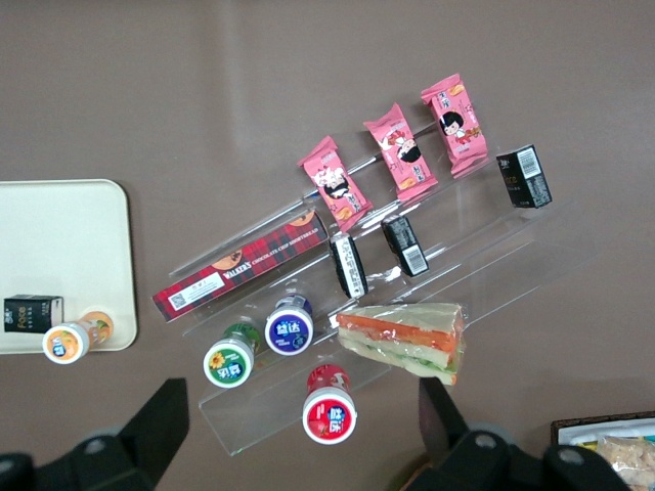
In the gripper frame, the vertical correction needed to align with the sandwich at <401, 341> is 0.076 metres down.
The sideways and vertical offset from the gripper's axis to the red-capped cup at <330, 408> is 0.006 metres to the right and 0.142 metres down.
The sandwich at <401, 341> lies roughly 0.268 metres from the fingertips.
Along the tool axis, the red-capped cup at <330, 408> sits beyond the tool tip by 0.228 metres.
